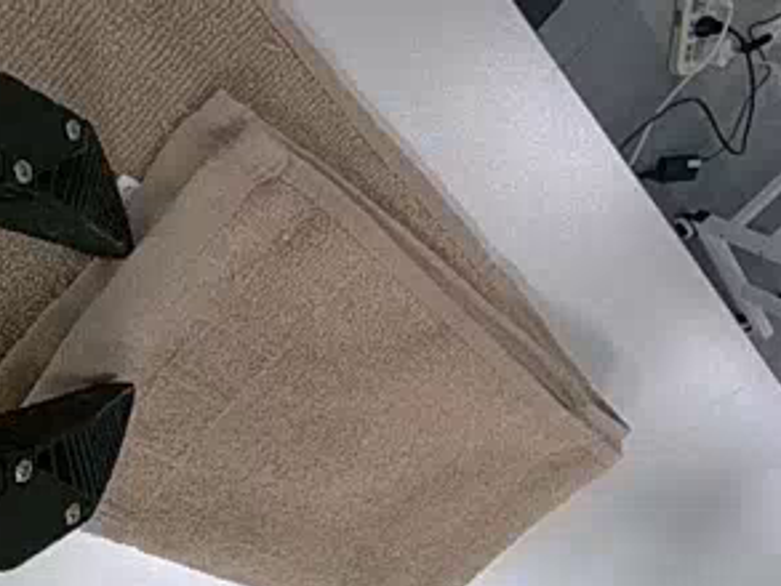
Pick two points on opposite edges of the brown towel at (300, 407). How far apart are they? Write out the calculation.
True size ≈ 18.2 cm
Edge pixels: (175, 558), (430, 253)
Apparent size = sqrt((430 - 175)^2 + (558 - 253)^2) = 398 px
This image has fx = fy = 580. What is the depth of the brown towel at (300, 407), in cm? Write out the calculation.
Distance = focal length * true size / apparent size = 580 * 18.2 / 398 = 26.5 cm
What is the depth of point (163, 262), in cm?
19.7
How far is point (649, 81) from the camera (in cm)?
113.8
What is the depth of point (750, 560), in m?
0.463
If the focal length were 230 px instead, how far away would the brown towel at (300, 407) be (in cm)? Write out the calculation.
Distance = focal length * true size / apparent size = 230 * 18.2 / 398 = 10.5 cm
